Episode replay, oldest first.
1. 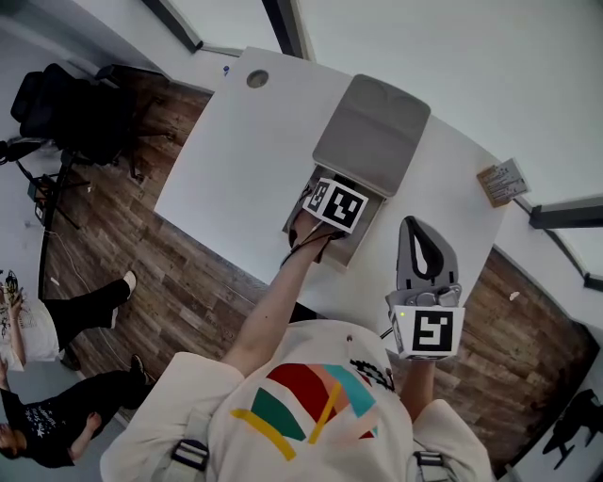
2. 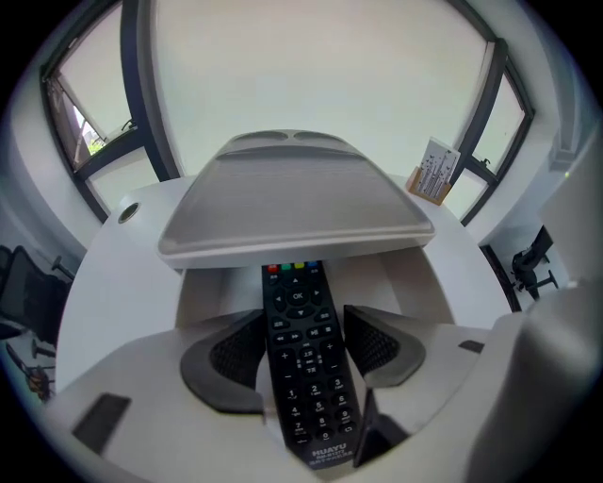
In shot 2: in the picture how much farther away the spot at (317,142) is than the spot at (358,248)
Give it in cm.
About 10.3 cm.
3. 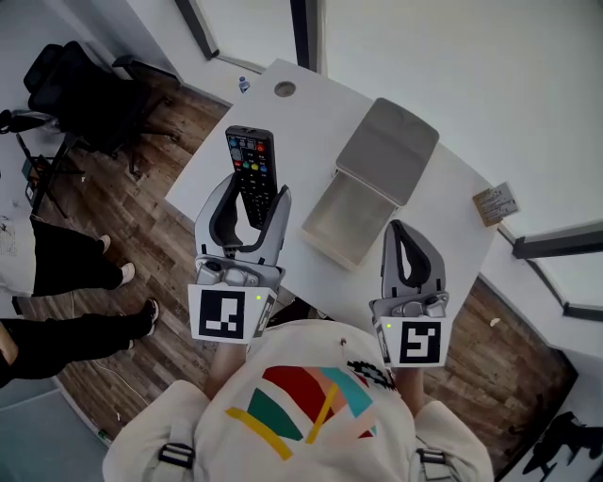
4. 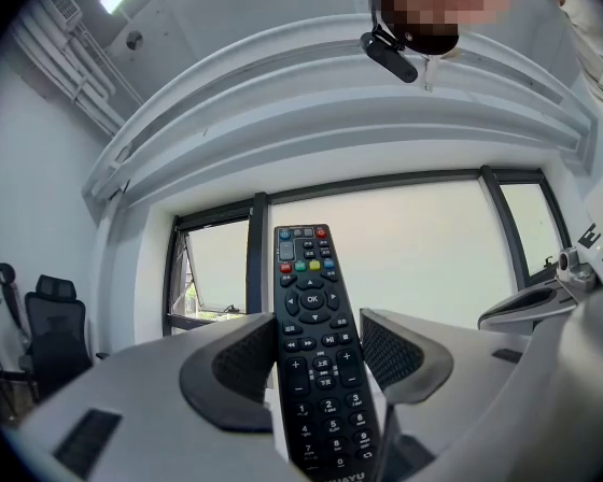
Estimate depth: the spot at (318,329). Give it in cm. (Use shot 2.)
About 9.3 cm.
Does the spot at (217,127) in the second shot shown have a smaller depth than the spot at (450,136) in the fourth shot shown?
Yes.
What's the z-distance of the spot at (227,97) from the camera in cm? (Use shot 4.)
About 60.1 cm.
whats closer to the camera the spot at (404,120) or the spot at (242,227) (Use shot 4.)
The spot at (404,120).
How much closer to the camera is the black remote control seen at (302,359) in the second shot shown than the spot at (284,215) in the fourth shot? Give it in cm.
102.3 cm.
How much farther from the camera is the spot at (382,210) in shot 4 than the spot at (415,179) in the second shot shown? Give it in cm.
66.3 cm.
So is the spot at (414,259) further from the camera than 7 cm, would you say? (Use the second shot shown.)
Yes.
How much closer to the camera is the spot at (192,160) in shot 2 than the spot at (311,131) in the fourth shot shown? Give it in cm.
27.7 cm.
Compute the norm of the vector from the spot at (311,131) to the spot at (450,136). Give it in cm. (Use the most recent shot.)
About 79.3 cm.
